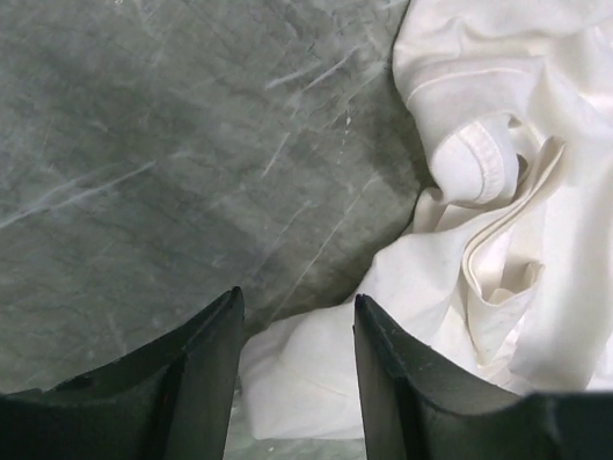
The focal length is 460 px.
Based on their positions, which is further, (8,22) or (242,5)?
(242,5)

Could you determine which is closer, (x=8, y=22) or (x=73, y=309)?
(x=8, y=22)

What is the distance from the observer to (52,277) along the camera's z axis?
0.16m

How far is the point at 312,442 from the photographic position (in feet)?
0.87

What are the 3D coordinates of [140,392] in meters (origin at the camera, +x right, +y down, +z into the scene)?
(-0.025, 0.025, 0.069)

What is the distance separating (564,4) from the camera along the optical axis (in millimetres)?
194

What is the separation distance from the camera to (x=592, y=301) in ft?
1.11

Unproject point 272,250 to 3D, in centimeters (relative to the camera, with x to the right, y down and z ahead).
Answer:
(-1.5, 0.9, 19.8)

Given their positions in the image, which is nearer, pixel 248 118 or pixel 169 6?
pixel 169 6

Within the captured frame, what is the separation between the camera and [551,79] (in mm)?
214

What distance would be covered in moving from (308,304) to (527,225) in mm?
149

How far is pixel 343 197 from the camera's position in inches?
8.07

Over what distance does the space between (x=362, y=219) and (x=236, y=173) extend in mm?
68

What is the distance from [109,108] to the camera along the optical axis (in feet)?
0.48

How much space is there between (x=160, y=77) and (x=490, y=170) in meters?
0.13

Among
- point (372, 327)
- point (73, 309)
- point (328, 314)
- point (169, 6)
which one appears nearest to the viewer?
point (372, 327)

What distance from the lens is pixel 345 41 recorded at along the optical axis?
6.94 inches

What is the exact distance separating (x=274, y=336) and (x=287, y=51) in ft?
0.39

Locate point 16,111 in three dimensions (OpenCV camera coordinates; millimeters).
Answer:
(-86, -35, 136)

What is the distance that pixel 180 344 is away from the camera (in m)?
0.10

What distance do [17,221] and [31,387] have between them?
68mm

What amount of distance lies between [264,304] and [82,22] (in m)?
0.13

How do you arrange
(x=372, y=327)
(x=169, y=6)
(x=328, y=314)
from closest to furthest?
(x=372, y=327) < (x=169, y=6) < (x=328, y=314)
